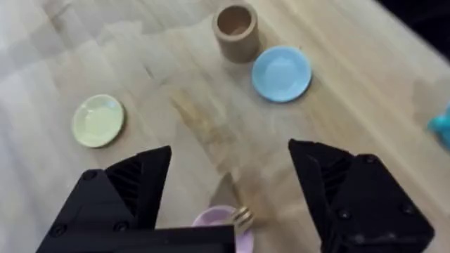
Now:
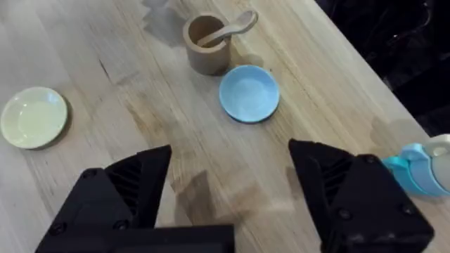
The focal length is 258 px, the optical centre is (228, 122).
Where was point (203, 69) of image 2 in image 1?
[235, 58]
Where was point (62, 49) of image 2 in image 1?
[112, 60]
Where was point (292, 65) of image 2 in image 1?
[322, 40]
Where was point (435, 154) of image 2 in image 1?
out of view
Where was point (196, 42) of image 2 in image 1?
[225, 31]
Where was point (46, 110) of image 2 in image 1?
[106, 114]
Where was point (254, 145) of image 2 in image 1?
[292, 122]
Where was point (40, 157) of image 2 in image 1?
[106, 153]
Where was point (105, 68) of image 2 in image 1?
[149, 71]
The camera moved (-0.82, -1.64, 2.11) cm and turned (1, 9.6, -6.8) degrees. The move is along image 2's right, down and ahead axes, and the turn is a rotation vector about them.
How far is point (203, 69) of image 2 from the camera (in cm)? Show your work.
In image 1: (235, 58)
Lens distortion: small
Corrected for the turn = (235, 58) rotated by (-1, -9.6, 6.8) degrees = (199, 61)
Disparity in y = 61 − 69 = -8 px, too small to triangulate
Depth by eye ≈ 33.8 cm
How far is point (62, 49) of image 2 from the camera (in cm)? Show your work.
In image 1: (112, 60)
Lens distortion: small
Corrected for the turn = (112, 60) rotated by (-1, -9.6, 6.8) degrees = (65, 42)
Disparity in y = 42 − 49 = -7 px, too small to triangulate
Depth by eye ≈ 35.5 cm
